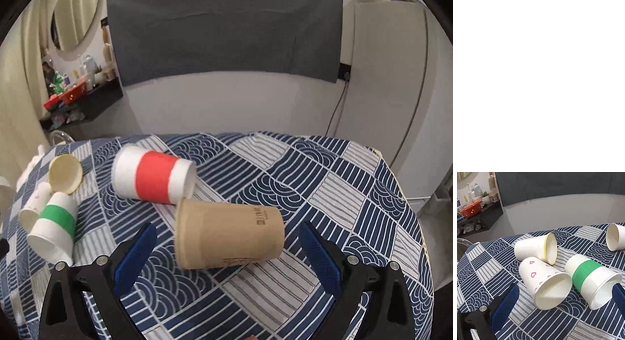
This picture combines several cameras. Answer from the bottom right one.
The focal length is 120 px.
Tell me the distance between the camera and the tablecloth near (583, 334). Measure in mm. No need to be exact. Write numbers in words.
Answer: one hundred forty-two millimetres
Tell me the distance between the camera and the point at (507, 202). Measure in mm. No need to be exact. Write numbers in words.
Answer: eight hundred seventy-four millimetres
Tell me the distance between the camera and the point at (552, 279). Measure in mm. No need to be exact. Write numbers in words.
Answer: one hundred eighty-two millimetres
Tell me the distance between the camera and the point at (498, 233). Measure in mm. No need to be exact. Write numbers in words.
Answer: one thousand ninety millimetres
Tell me the distance between the camera and the point at (556, 297). Measure in mm. No need to be exact. Write numbers in words.
Answer: two hundred millimetres
Tell me the distance between the camera and the point at (606, 191). Measure in mm. No need to be exact. Write numbers in words.
Answer: seven hundred twenty-six millimetres
